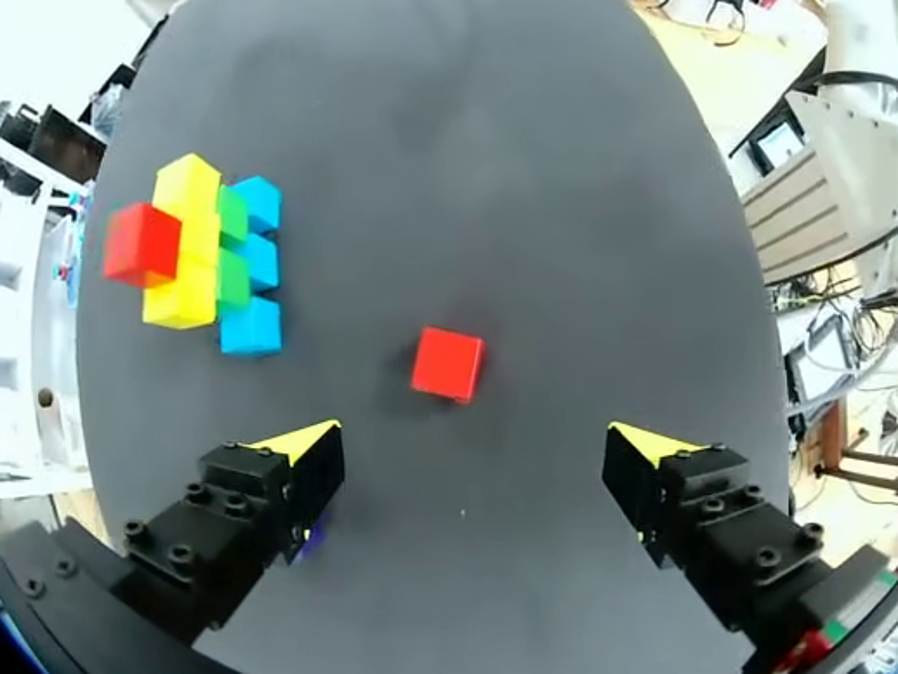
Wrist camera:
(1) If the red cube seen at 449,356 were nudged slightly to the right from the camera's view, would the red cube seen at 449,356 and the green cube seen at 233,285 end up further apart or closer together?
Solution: further apart
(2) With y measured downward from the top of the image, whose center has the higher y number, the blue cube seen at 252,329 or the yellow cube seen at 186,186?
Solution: the blue cube
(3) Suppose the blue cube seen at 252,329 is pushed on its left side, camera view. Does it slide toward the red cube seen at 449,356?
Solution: yes
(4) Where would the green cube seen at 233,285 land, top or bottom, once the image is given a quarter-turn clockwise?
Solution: top
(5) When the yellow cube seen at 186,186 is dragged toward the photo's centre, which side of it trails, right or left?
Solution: left
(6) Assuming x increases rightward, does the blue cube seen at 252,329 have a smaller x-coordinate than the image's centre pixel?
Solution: yes
